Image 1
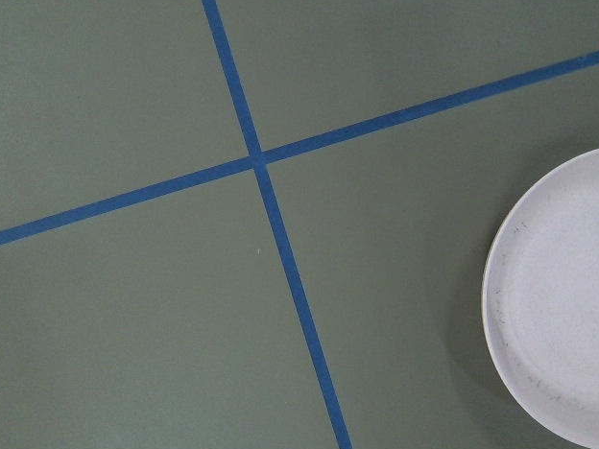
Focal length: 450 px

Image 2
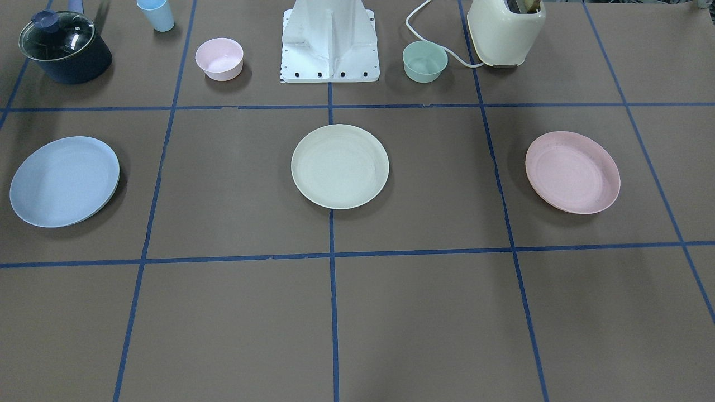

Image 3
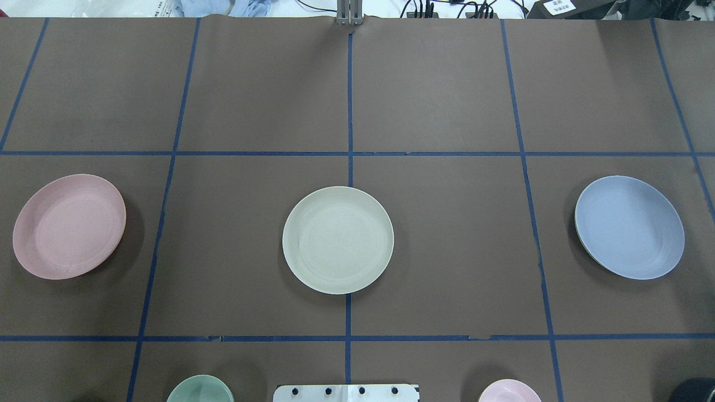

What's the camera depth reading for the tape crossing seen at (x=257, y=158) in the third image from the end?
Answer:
approximately 0.344 meters
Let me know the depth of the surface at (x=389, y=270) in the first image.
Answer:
approximately 0.349 meters
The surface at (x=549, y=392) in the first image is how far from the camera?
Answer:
approximately 0.338 meters
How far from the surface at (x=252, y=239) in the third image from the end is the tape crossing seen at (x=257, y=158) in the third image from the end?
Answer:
approximately 0.062 meters
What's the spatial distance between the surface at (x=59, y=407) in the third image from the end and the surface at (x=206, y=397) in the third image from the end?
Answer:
approximately 0.114 meters
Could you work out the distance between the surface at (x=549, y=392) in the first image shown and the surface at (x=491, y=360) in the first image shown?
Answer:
approximately 0.046 meters
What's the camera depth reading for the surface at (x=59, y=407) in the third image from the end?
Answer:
approximately 0.345 meters
